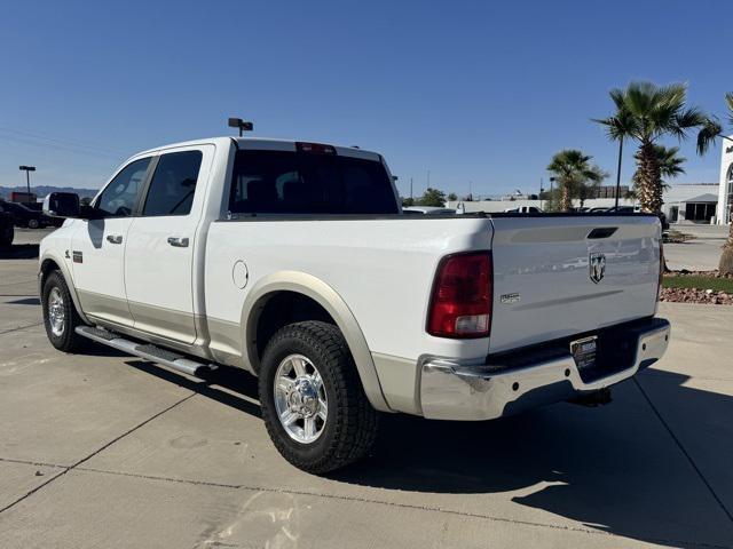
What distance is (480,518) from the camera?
319cm

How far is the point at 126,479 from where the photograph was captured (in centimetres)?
358

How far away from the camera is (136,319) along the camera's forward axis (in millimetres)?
5031

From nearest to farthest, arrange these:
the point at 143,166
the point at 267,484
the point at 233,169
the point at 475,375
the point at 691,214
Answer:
the point at 475,375
the point at 267,484
the point at 233,169
the point at 143,166
the point at 691,214

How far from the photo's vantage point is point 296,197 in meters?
4.70

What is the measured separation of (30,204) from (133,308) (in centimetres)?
4053

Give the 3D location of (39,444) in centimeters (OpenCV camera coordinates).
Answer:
(-218, 113, 407)

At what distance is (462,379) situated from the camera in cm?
280

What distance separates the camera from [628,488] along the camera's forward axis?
3.57 meters

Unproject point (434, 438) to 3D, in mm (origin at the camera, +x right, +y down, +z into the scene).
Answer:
(480, 1158, 4309)

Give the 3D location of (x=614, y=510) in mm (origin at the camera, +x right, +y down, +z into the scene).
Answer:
(1343, 1281, 3312)

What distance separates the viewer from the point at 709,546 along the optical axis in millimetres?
2973

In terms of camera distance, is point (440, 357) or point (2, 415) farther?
point (2, 415)

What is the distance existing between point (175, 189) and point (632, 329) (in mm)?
3396

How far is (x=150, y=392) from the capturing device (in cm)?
519

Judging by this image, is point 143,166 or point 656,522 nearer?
point 656,522

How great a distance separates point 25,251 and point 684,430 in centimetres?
1976

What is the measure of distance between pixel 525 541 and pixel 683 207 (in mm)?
78760

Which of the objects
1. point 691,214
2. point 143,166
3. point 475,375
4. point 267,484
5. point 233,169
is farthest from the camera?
point 691,214

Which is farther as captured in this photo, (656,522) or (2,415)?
(2,415)

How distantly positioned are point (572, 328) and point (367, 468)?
1499 millimetres

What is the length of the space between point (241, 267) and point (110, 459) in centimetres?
146

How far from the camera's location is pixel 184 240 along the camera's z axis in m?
4.30
